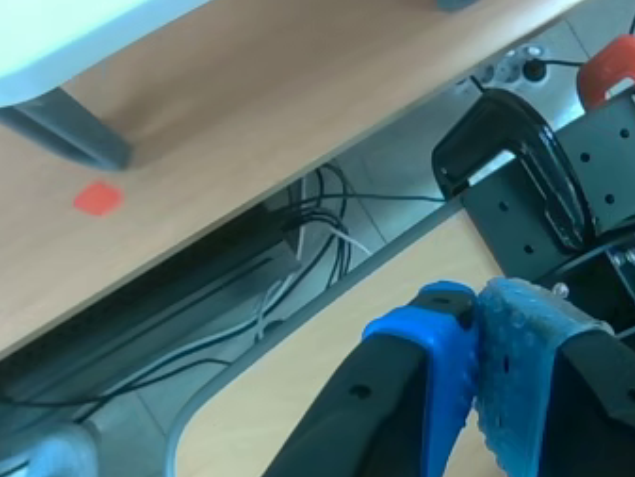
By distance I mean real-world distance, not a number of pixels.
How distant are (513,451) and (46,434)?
110.9 cm

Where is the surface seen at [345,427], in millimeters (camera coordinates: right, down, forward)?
(3, 22, 84)

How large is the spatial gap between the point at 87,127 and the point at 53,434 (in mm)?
856

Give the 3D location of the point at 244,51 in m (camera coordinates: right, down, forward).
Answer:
(-0.044, -0.114, 0.474)

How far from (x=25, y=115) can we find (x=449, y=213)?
0.780 feet

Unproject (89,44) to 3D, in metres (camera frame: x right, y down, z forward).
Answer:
(-0.073, -0.063, 0.257)

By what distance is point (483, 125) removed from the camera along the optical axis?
481 millimetres

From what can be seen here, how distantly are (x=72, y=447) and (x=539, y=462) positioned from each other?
1.101 metres

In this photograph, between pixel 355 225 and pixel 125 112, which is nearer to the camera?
pixel 125 112

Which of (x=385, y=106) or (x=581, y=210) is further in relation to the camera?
(x=385, y=106)

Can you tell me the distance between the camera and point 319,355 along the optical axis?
0.444 meters

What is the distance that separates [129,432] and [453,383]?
1125 mm

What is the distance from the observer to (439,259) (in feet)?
1.478

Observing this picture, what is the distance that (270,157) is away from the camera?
0.470m

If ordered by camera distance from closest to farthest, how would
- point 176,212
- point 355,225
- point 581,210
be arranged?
1. point 581,210
2. point 176,212
3. point 355,225

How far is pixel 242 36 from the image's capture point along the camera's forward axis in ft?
1.558

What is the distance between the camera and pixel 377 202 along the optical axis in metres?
1.153

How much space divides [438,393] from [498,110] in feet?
1.195

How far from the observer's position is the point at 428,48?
0.475m

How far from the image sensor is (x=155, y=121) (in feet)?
1.546

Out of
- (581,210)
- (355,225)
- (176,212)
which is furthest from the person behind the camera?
(355,225)

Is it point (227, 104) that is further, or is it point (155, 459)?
point (155, 459)

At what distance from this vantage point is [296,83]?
1.552 ft
